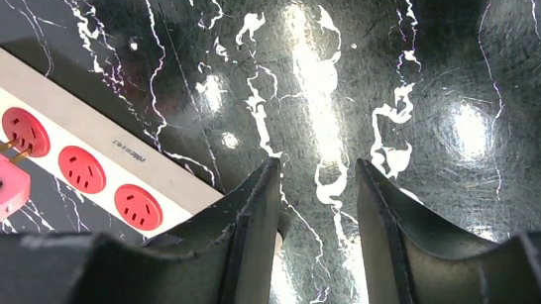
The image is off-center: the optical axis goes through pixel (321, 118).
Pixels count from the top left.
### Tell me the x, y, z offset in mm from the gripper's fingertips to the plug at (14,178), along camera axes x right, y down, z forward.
(-183, 17, 82)

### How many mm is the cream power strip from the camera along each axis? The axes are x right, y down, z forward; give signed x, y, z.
(-160, 13, 245)

